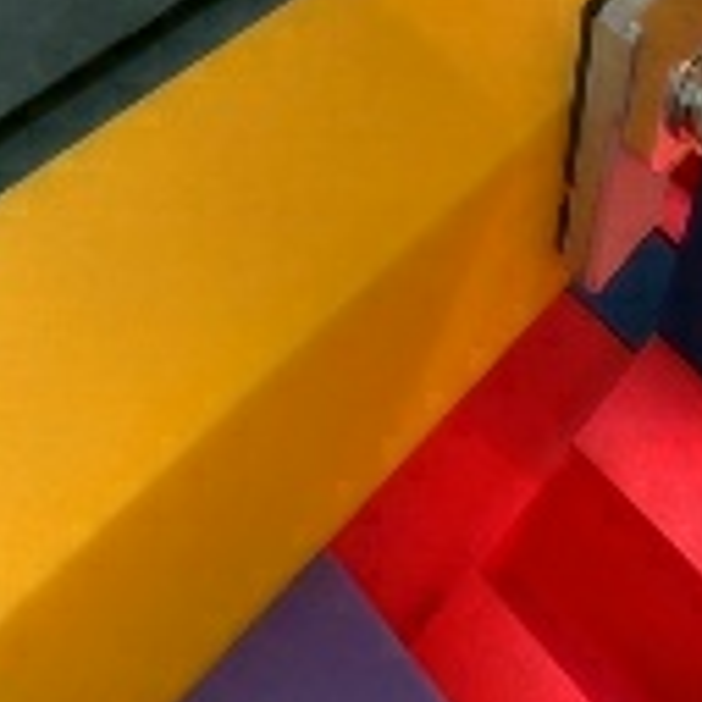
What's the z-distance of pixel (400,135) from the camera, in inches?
4.3 inches
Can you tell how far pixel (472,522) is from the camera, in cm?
20.0 centimetres
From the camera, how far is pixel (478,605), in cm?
17.9 centimetres
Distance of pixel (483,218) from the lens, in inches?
4.4 inches
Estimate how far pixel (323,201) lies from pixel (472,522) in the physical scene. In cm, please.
10.9 centimetres
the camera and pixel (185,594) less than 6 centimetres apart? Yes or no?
No
